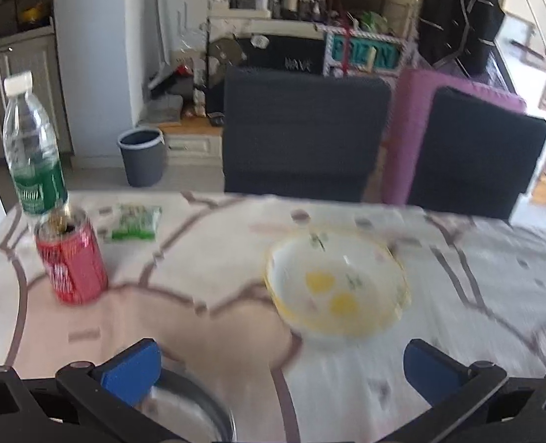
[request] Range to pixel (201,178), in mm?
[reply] Approximately 2043 millimetres.
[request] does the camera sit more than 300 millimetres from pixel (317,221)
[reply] Yes
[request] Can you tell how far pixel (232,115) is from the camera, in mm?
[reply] 819 millimetres.
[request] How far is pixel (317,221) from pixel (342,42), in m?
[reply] Roughly 1.559 metres.
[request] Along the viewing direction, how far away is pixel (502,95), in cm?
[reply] Around 162.5 centimetres.
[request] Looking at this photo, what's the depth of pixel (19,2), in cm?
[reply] Maybe 155.1 centimetres.
